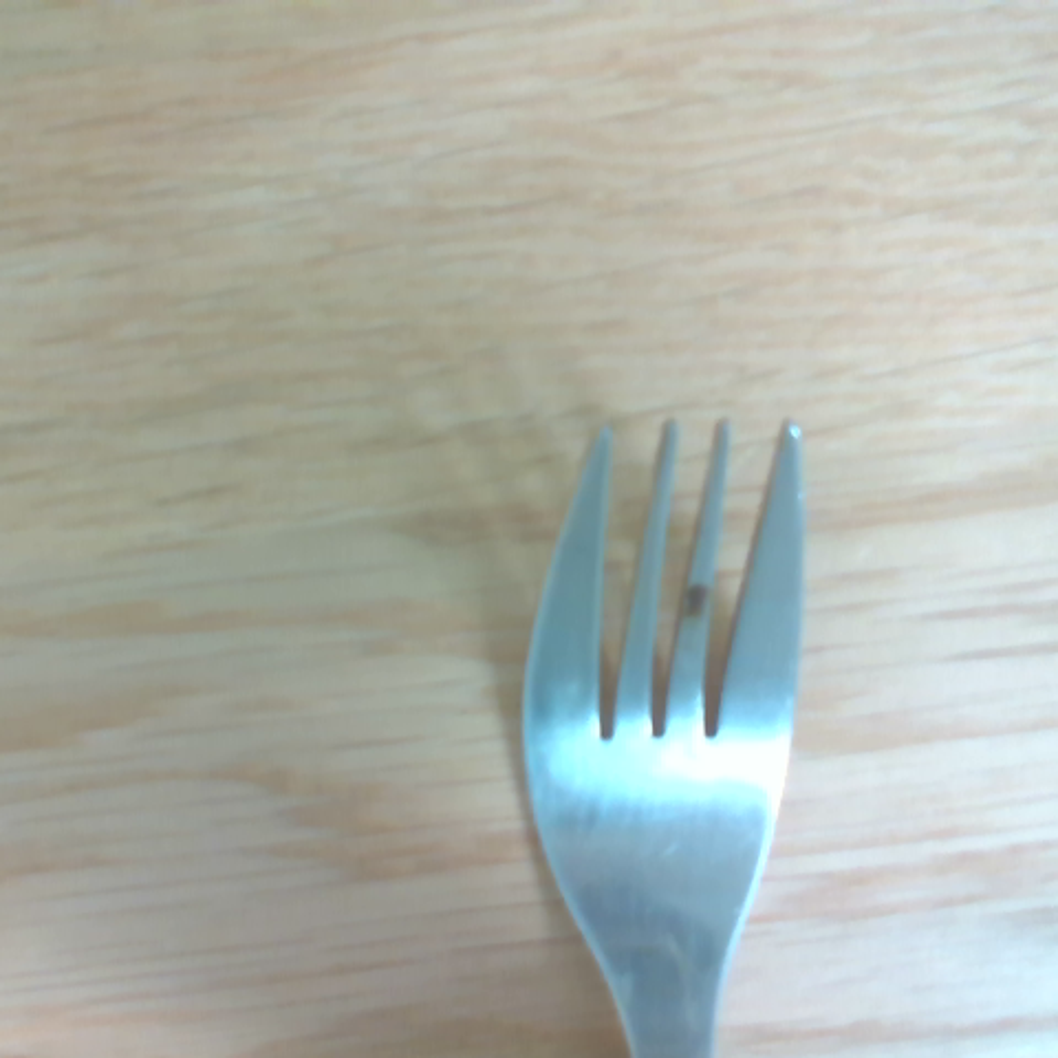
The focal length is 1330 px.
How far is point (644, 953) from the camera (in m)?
0.144
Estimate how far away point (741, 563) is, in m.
0.149
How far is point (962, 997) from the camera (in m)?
0.151
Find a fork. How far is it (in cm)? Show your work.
Position in the image: (653, 821)
Opposite edges: (526, 725), (787, 746)
Size in the image = √((787 − 526)² + (746 − 725)²) = 262 px
Actual size ≈ 2.8 cm
Depth = focal length × actual size ÷ size in the image = 1330 × 2.8 ÷ 262 = 14.2 cm
